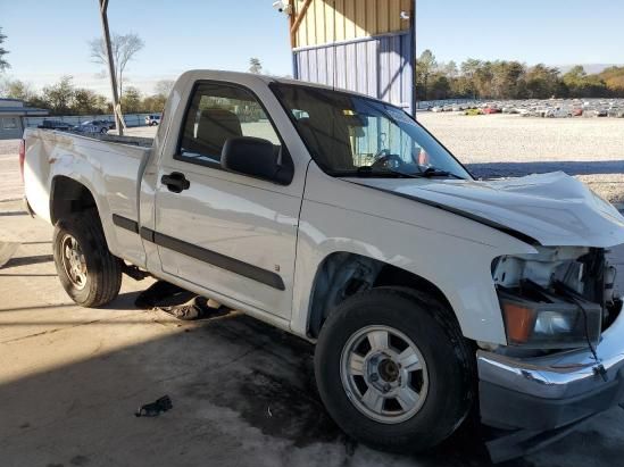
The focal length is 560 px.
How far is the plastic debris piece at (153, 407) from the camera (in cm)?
324.2
